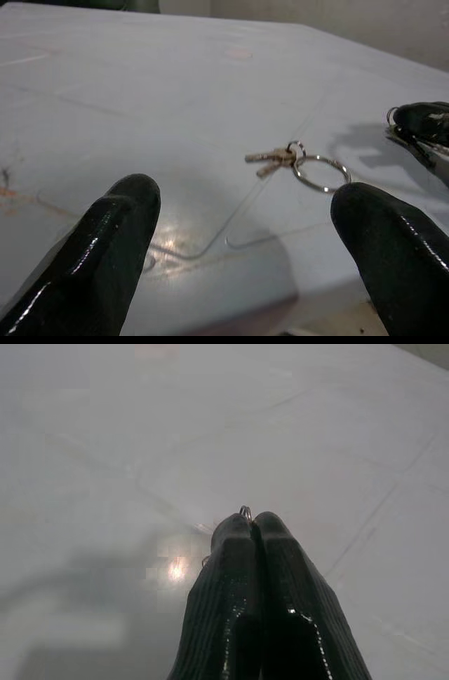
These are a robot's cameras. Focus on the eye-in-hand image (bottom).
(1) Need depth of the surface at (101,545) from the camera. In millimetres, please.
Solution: 121 mm, roughly.
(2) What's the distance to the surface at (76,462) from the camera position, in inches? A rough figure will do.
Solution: Close to 6 in.
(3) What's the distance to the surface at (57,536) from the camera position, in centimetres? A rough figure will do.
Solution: Roughly 12 cm.
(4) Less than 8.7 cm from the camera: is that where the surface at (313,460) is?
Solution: no
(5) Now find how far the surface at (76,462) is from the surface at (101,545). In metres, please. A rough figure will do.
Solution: I get 0.06 m.
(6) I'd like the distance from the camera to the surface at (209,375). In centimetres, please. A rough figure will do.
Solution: I'd say 27 cm.
